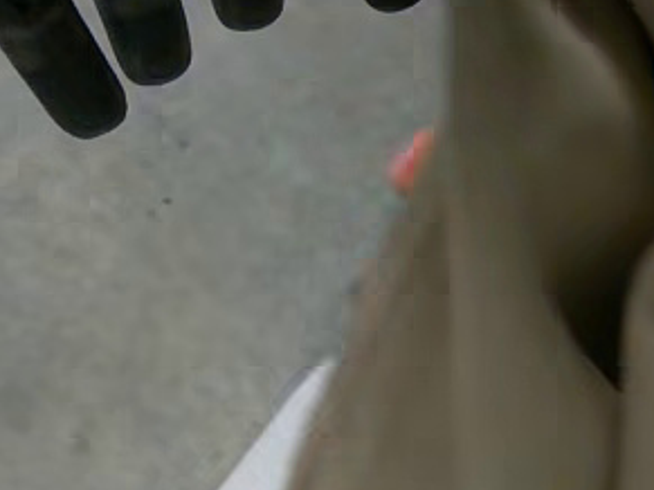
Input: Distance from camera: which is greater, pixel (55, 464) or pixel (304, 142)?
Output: pixel (304, 142)
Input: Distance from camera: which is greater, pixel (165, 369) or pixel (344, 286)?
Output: pixel (344, 286)
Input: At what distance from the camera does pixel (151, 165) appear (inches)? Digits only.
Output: 33.2
